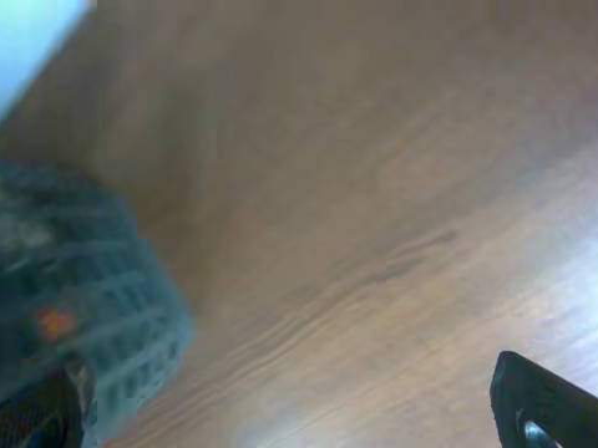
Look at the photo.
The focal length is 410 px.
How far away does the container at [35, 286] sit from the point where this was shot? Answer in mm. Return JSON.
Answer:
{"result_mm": 277}
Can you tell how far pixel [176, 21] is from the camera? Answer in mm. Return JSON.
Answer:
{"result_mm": 404}
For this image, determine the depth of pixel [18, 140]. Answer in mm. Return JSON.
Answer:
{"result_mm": 477}
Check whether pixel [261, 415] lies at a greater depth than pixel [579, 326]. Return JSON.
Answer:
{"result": true}
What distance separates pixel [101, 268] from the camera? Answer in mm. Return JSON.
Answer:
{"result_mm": 349}
